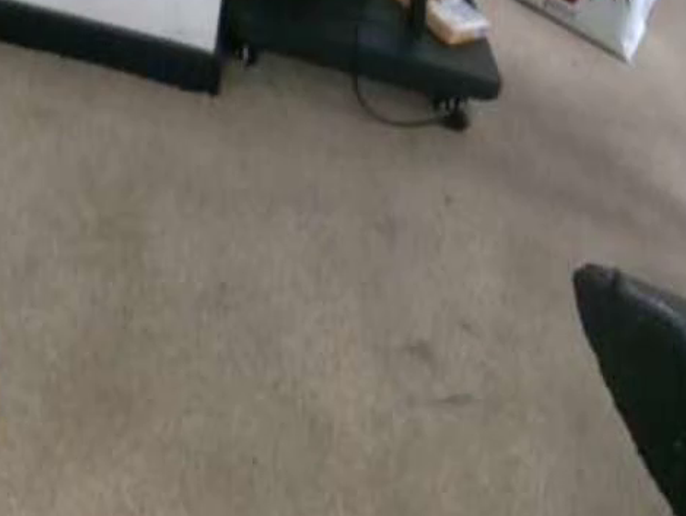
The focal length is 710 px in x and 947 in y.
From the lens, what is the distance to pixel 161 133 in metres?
0.889

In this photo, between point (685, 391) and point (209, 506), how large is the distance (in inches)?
20.86

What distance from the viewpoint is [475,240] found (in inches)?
37.47

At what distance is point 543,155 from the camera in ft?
3.788

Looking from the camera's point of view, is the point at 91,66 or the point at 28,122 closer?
the point at 28,122

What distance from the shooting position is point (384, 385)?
0.741 meters

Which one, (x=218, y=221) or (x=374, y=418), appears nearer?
(x=374, y=418)

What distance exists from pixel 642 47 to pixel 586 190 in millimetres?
569

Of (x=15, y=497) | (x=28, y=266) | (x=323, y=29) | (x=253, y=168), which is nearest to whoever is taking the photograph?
(x=15, y=497)

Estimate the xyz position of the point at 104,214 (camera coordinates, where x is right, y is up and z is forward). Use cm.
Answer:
(-26.7, 3.6, 76.5)

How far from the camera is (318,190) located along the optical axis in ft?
3.004

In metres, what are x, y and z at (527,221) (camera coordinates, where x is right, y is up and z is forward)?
(0.246, 0.036, 1.020)

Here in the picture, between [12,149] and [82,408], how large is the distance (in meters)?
0.311

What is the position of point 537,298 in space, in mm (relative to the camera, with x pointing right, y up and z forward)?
(233, -39, 917)

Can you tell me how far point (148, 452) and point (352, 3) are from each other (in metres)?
0.689

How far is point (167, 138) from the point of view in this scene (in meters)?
0.888

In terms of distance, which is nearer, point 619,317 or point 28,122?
point 619,317

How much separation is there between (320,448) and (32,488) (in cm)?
26.0

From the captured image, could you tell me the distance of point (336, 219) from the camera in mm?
888

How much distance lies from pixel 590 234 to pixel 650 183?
21.5cm

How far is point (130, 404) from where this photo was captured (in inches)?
24.52

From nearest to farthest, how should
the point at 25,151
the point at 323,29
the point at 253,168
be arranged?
the point at 25,151
the point at 253,168
the point at 323,29

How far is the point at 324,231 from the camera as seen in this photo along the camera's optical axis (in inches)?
34.17
